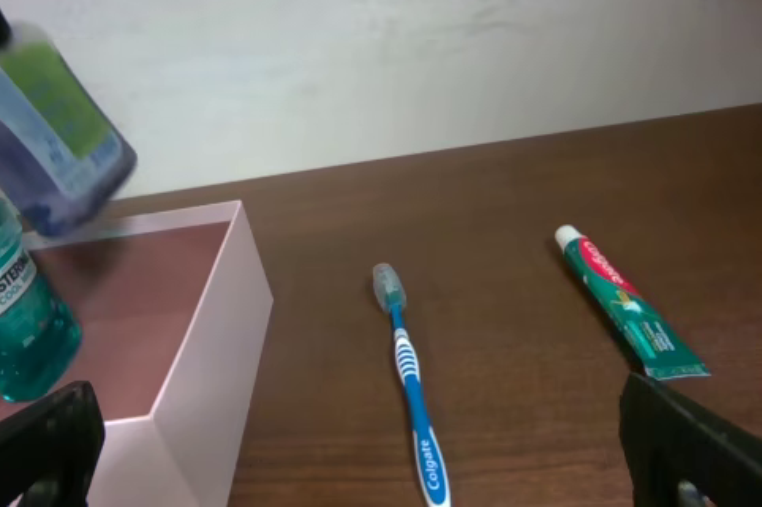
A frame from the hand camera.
forward gap from the gripper tips along the approach axis to the toothpaste tube at (669,359) = 154 mm
required lateral move for the toothpaste tube at (669,359) = right
the blue toothbrush at (388,286) from gripper fingertips = 277 mm
